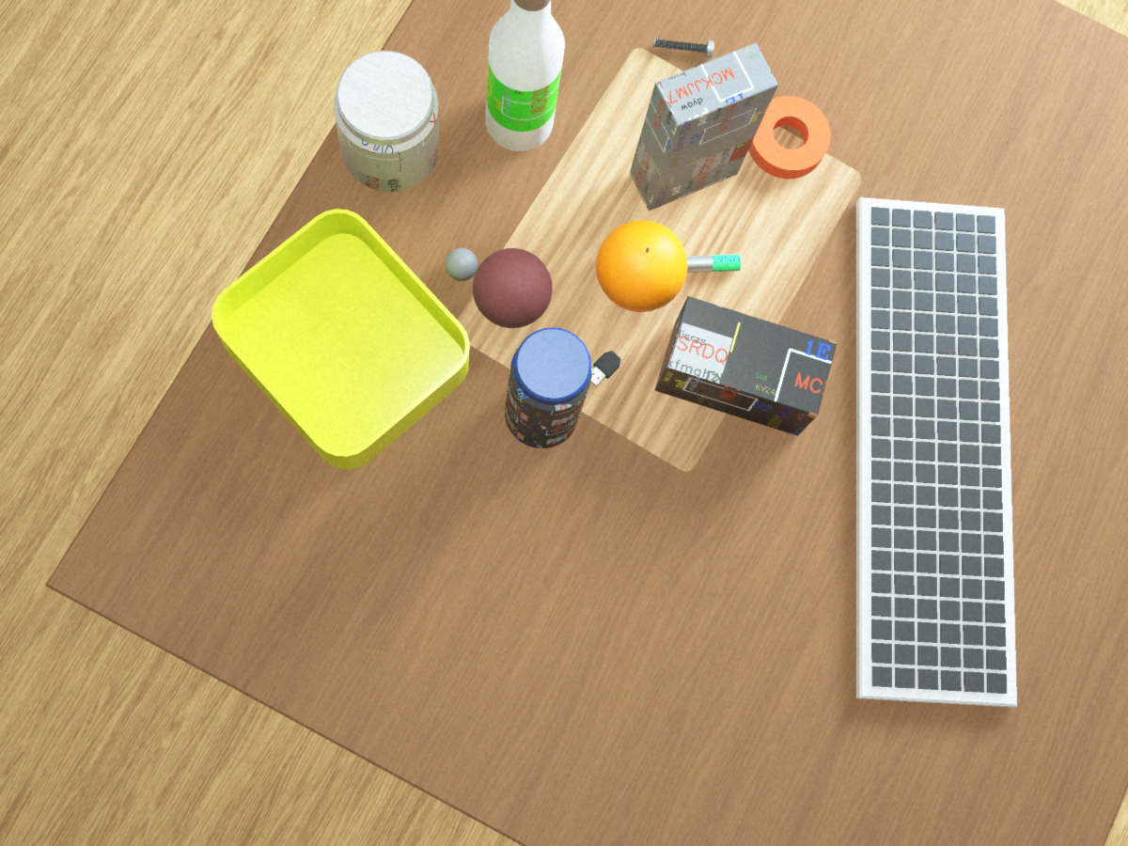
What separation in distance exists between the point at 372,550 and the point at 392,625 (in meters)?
0.063

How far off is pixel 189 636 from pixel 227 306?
271 mm

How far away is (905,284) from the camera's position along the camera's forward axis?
127.6 cm

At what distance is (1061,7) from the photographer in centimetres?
137.3

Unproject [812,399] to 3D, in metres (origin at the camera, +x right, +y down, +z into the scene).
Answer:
(0.200, -0.019, 1.187)

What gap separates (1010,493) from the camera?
1.242 meters

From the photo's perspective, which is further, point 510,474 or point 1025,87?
point 1025,87

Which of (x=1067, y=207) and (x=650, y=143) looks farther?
(x=1067, y=207)

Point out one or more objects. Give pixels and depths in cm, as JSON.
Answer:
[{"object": "plug", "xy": [604, 367], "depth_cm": 124.6}, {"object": "ball", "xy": [512, 288], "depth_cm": 119.8}]

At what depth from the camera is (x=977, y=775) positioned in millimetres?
1195

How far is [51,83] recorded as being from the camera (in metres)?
2.143

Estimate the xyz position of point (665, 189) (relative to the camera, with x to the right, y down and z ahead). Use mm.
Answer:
(87, -199, 1257)

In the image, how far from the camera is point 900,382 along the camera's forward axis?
4.115ft

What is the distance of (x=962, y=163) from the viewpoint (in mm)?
1327

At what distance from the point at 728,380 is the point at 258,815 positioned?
1.054m

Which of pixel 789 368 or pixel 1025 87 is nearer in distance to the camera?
pixel 789 368

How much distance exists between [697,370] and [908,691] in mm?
310

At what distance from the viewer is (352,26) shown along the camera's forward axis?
7.218 ft
